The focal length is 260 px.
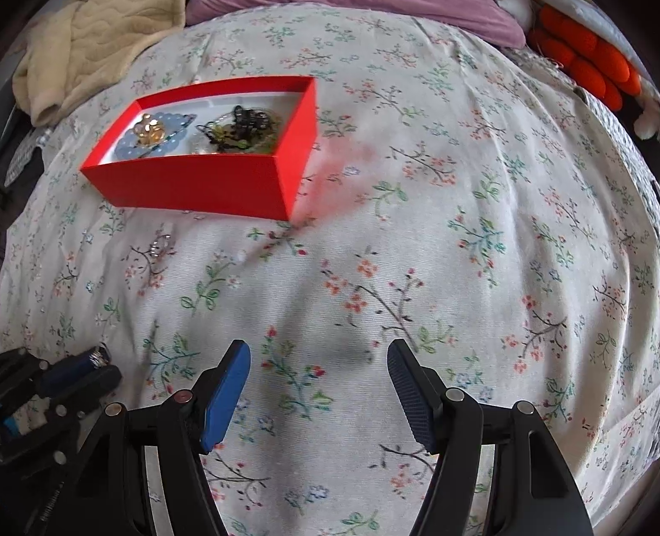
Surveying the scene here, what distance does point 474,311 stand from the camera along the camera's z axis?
0.444 ft

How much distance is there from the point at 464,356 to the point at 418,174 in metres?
0.127

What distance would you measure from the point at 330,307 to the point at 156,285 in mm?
116

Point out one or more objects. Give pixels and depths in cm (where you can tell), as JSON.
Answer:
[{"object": "purple pillow", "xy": [427, 5]}, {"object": "floral bedsheet", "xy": [412, 245], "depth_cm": 14.8}, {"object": "clear ring", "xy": [159, 245]}, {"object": "cream blanket", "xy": [89, 49]}, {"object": "red box", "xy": [193, 179], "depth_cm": 13.2}]

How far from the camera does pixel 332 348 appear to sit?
0.424ft

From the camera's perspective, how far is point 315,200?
167 millimetres

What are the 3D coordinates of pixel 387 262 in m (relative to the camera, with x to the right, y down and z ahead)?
(0.032, -0.003, 0.144)

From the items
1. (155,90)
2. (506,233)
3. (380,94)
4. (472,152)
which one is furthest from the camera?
(155,90)

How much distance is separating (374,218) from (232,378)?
0.382 feet

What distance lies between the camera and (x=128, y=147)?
14.6 cm

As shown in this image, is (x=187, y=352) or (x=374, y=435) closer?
(x=374, y=435)

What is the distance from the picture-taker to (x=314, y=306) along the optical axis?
0.137 metres

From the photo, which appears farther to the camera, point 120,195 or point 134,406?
point 120,195

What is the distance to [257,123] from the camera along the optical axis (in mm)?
139

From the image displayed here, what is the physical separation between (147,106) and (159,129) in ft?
0.200

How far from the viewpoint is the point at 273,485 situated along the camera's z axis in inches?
3.89

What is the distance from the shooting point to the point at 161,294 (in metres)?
0.142

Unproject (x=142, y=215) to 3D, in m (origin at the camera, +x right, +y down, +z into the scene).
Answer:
(-0.151, -0.045, 0.166)
